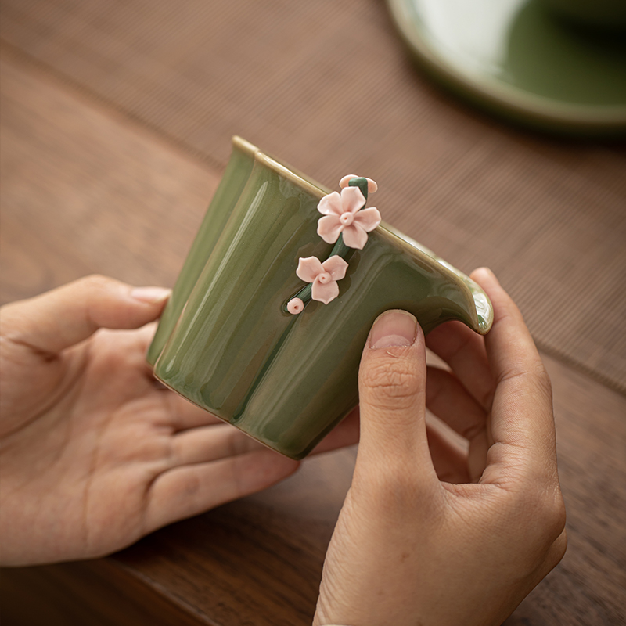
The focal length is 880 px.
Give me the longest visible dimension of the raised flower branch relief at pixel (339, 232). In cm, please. roughly 4.2 cm
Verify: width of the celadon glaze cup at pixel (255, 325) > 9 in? no
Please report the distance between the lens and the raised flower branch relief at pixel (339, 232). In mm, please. roughly 248 mm
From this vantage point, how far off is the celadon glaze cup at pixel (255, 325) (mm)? roughly 269 mm
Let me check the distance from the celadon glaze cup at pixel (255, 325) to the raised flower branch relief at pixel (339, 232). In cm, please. roughly 4.2 cm
